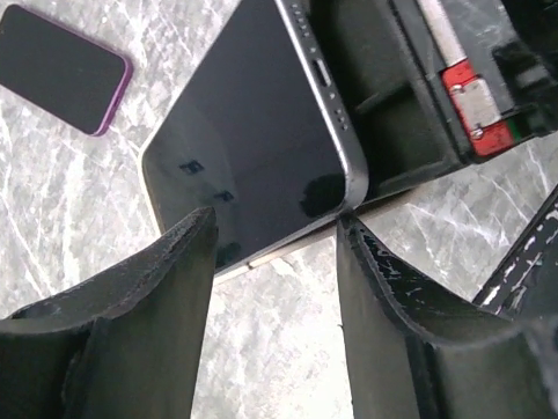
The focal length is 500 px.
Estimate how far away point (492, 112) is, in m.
0.095
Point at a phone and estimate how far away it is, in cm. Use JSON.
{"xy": [46, 64], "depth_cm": 42.4}
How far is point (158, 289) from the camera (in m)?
0.094
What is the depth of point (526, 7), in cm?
10.4
